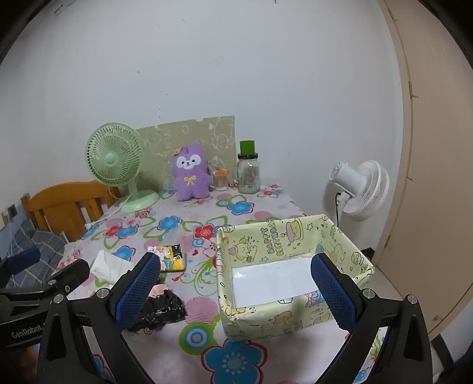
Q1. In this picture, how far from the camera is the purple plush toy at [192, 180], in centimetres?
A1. Somewhere near 62.4 cm.

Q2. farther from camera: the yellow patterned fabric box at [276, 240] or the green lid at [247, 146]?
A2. The green lid lies farther out.

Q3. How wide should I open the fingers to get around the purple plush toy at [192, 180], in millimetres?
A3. It's about 124 mm across.

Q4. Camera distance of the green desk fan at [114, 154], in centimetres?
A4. Close to 45.8 cm.

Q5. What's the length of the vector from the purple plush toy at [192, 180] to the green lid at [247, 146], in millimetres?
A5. Straight line: 222 mm.

